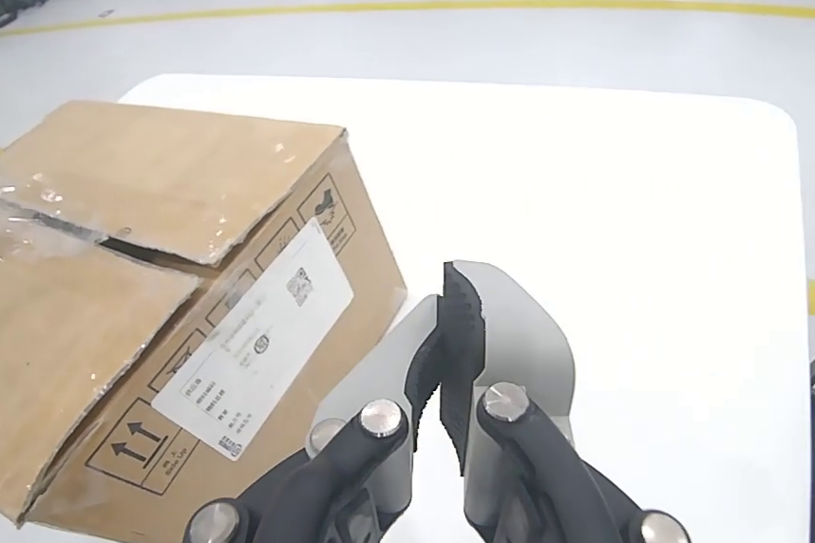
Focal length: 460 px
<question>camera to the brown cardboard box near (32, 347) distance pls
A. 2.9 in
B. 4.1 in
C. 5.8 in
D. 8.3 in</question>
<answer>D</answer>
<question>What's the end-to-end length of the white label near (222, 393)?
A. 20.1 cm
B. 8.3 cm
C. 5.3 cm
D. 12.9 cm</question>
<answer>D</answer>
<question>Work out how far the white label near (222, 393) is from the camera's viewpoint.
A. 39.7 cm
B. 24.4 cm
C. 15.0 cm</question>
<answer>B</answer>
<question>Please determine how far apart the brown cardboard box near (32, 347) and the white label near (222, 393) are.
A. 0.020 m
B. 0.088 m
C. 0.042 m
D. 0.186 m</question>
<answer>B</answer>
